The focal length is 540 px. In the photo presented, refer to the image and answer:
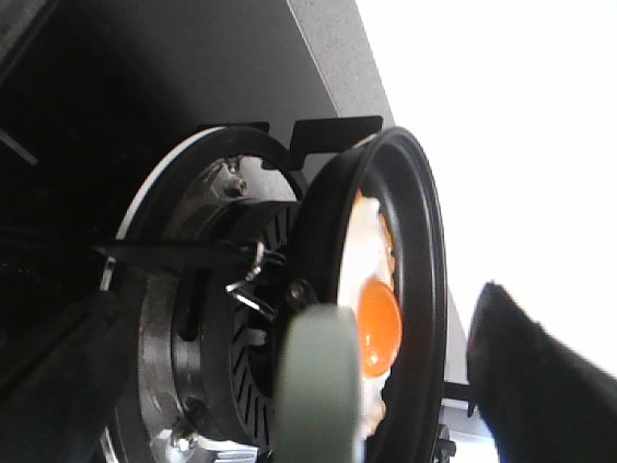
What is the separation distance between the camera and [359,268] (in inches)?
8.88

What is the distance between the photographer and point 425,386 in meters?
0.289

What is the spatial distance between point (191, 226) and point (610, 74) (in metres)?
0.361

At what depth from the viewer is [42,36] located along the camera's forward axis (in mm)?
169

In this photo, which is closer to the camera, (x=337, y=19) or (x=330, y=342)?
(x=330, y=342)

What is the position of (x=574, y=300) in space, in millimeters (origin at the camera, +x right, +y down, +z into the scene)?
(364, 94, 737)

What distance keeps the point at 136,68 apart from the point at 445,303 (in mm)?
202

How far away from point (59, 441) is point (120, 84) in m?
0.147

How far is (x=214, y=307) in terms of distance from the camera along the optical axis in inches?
8.04

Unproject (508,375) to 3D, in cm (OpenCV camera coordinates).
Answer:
(3.4, 2.5, 9.2)

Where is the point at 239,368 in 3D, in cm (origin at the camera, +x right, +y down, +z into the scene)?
(-2.7, 5.3, 21.2)

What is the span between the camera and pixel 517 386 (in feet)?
0.291

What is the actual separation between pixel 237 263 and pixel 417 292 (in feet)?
0.547

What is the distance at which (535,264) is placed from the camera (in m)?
0.688

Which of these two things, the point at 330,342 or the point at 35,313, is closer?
the point at 330,342

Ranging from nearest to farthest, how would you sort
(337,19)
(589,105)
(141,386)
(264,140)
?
(141,386) → (264,140) → (337,19) → (589,105)

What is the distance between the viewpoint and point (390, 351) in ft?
0.792

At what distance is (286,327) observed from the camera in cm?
15.9

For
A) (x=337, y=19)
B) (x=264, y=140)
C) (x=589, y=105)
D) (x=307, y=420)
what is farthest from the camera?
(x=589, y=105)

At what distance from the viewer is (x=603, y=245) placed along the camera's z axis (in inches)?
23.93

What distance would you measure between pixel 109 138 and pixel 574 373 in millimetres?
169

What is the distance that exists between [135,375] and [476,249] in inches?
22.92

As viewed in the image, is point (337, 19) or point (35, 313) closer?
point (35, 313)
